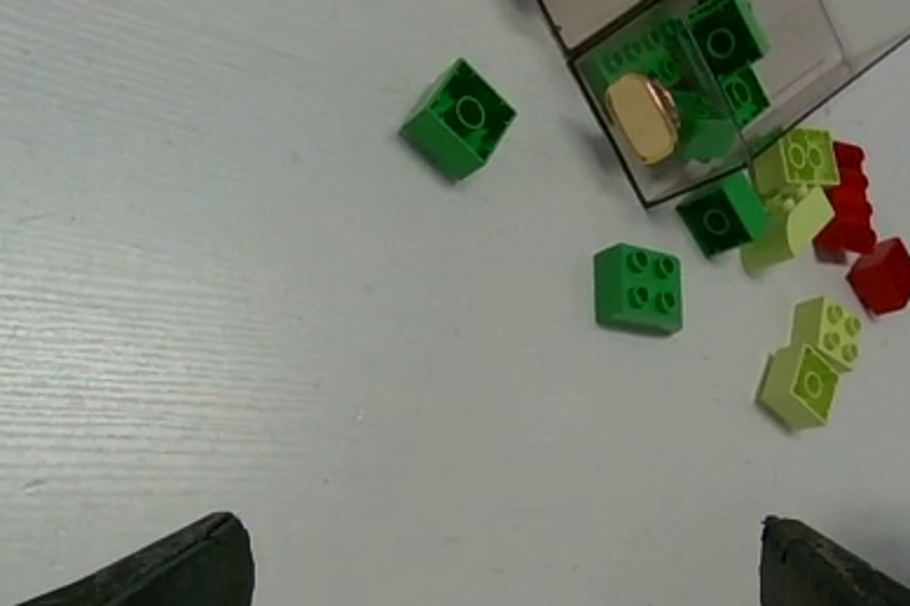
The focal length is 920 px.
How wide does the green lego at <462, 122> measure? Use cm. My estimate is 3.4 centimeters.
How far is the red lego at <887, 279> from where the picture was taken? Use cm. That's 52.4 centimeters.
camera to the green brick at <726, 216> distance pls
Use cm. It's roughly 44.3 centimeters from the lens.
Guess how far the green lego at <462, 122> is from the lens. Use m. Around 0.358 meters.
